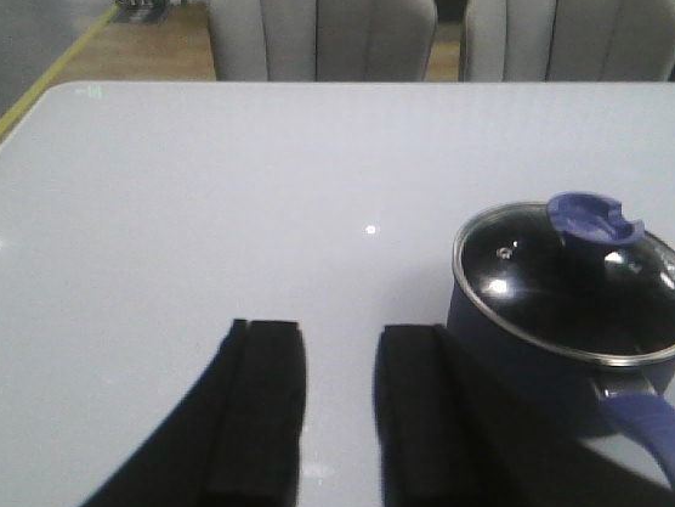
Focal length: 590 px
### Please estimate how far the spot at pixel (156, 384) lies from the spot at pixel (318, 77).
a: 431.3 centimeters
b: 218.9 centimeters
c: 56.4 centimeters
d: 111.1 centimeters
d

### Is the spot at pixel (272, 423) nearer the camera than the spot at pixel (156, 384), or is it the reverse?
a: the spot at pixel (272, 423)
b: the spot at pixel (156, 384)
a

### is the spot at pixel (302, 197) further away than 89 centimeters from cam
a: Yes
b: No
b

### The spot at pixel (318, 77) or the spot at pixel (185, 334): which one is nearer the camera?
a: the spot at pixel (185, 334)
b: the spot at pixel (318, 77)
a

